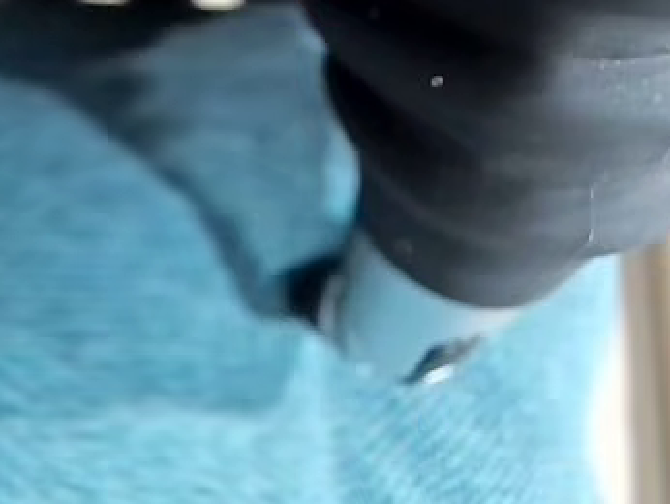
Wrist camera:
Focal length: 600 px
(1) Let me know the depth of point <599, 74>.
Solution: 8.3 cm
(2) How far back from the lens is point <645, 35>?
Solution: 7.8 cm
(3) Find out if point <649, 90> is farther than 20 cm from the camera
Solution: No
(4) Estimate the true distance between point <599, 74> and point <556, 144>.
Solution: 1.0 cm
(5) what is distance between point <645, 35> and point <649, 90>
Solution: 0.9 cm
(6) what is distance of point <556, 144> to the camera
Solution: 8.6 cm
